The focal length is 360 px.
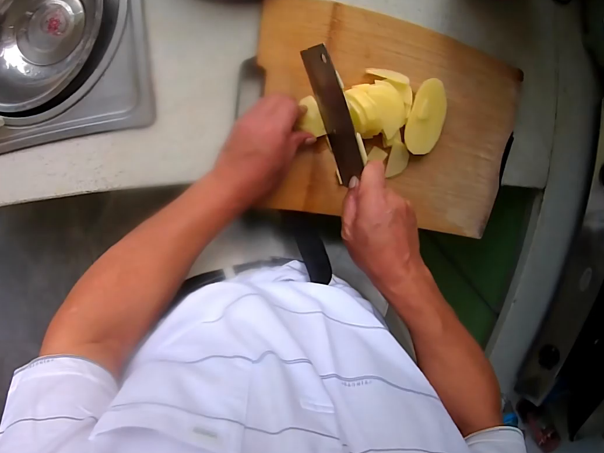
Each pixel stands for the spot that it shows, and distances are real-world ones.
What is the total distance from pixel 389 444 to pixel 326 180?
1.130 ft

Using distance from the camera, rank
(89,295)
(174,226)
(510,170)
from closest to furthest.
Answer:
1. (89,295)
2. (174,226)
3. (510,170)

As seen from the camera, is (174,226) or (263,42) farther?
(263,42)

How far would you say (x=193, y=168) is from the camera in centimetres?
47.8

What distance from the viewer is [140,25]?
37.9 centimetres

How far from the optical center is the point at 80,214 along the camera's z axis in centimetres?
119.8

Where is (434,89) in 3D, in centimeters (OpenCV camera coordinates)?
(17.6, -17.6, 41.7)

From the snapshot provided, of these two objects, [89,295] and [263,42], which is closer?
[89,295]

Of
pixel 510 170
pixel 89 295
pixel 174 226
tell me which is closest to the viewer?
pixel 89 295

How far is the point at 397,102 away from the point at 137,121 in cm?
33.3

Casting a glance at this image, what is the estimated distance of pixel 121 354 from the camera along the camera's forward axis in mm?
290

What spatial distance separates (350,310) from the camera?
0.343 metres

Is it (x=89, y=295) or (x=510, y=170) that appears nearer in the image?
(x=89, y=295)

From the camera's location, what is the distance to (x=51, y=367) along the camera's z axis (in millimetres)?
207

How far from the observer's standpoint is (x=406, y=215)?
0.368m

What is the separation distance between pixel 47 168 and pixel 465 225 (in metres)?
0.650

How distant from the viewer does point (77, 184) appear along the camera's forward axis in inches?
17.72

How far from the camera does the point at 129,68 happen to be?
40.1cm

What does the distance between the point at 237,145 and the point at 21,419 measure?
1.061ft

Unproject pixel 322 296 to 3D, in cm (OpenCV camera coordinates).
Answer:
(2.1, 6.7, 34.1)

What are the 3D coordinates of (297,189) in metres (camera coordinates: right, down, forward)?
(-0.006, -0.049, 0.475)

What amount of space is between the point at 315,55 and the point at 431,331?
30.7 centimetres

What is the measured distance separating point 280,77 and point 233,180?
147 mm
